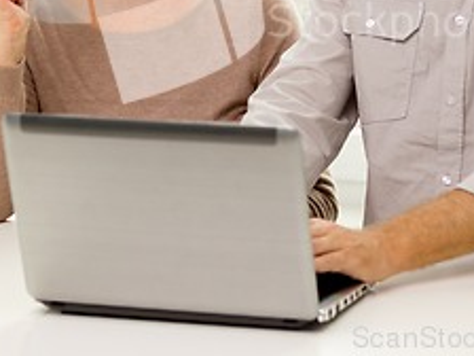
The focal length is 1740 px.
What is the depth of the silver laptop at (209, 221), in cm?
171.5
